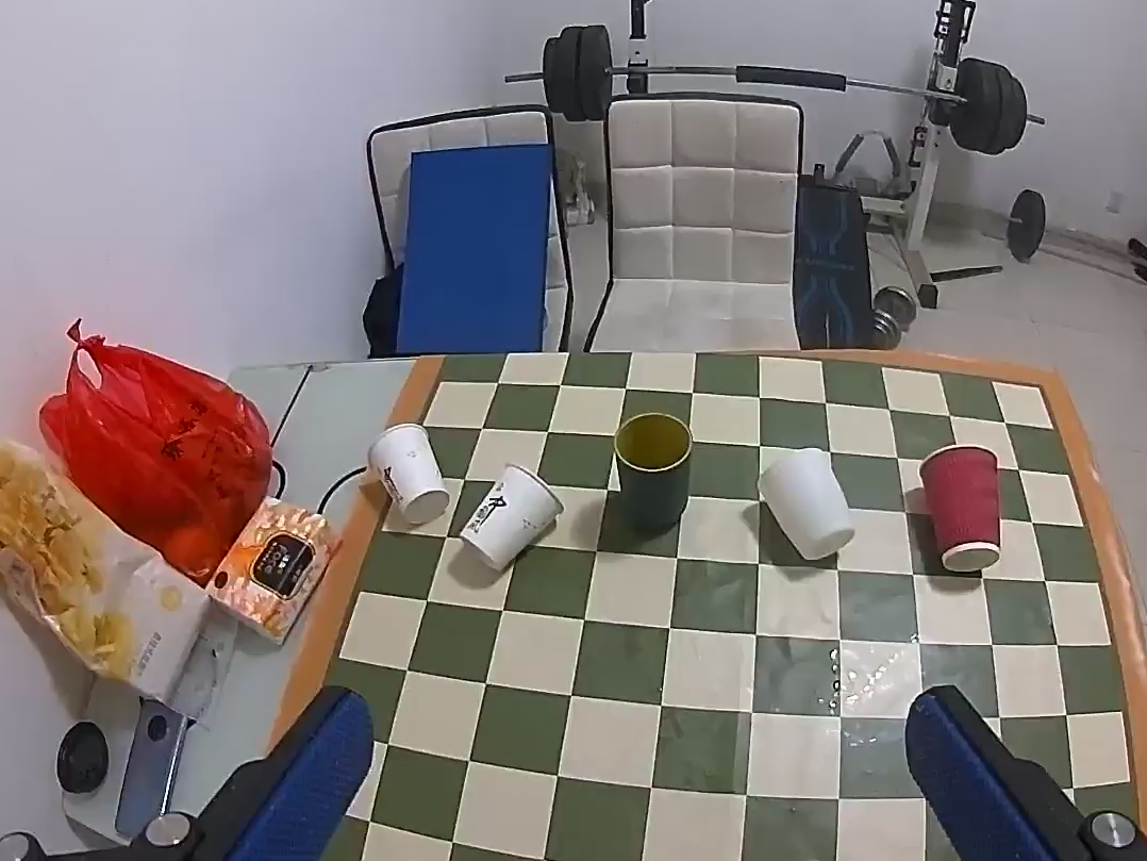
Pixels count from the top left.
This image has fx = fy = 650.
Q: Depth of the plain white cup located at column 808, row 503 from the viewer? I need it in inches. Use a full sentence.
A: The plain white cup located at column 808, row 503 is at a depth of 23.0 inches.
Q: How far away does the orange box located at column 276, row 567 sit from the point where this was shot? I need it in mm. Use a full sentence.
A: The estimated depth of the orange box located at column 276, row 567 from the camera is 576 millimetres.
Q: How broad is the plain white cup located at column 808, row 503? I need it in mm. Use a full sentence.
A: Width-wise, the plain white cup located at column 808, row 503 comes in at 70 millimetres.
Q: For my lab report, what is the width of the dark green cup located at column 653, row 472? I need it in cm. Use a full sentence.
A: The span of the dark green cup located at column 653, row 472 from edge to edge is 6.4 centimetres.
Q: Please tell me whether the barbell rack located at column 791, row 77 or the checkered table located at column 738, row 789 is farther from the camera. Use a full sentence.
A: In terms of distance to the camera, between the barbell rack located at column 791, row 77 and the checkered table located at column 738, row 789 the larger belongs to the barbell rack.
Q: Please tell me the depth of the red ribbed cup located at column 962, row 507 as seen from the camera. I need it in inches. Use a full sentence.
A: Along the camera's viewing axis, the red ribbed cup located at column 962, row 507 is 22.6 inches out.
